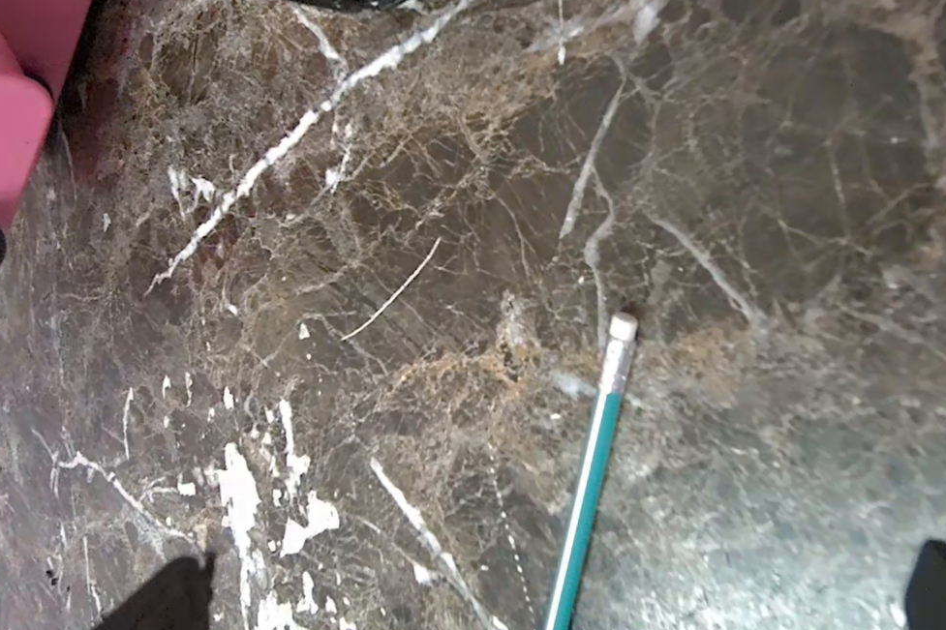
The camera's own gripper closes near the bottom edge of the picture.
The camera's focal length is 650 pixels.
- In this picture, the thin teal-green pencil at <605, 408> is left of the gripper or right?
- right
- What is the remaining forward travel for the fingers to reach the thin teal-green pencil at <605, 408> in mm? Write numbers in words.
- seventy-eight millimetres
